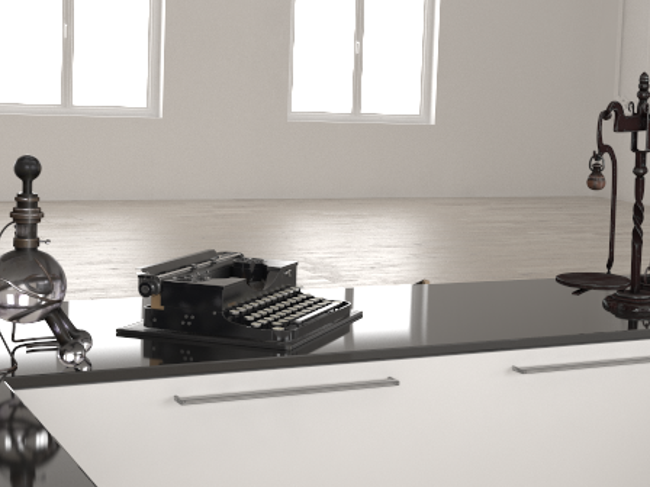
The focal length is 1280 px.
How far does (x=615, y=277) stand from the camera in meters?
2.48

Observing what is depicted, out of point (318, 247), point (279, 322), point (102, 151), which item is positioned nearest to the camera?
point (279, 322)

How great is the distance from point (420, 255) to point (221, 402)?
7688 mm

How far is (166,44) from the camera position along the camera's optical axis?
512 inches

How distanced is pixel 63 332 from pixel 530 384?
2.70 feet

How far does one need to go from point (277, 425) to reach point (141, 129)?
439 inches

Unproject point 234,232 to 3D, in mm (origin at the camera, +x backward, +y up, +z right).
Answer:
(-10716, 94, -738)

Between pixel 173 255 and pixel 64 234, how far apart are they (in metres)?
1.39

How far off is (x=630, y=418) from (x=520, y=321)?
0.27m

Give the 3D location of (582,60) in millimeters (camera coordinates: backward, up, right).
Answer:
(-15064, 2196, 3075)

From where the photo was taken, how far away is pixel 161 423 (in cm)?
200

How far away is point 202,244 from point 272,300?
768 centimetres

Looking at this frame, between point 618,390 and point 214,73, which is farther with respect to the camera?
point 214,73

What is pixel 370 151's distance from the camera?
1408 cm

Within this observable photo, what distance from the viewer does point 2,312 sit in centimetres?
195

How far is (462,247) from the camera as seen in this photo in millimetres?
10253

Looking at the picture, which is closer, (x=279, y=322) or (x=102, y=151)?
(x=279, y=322)

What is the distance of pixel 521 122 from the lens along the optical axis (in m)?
14.8

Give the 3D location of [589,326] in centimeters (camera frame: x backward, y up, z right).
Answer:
(-238, -16, 50)

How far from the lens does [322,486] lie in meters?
2.13

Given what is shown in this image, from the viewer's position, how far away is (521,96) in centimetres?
1478

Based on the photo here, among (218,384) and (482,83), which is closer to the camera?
(218,384)

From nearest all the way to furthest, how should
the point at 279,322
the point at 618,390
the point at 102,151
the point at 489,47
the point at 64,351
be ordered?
the point at 64,351 → the point at 279,322 → the point at 618,390 → the point at 102,151 → the point at 489,47
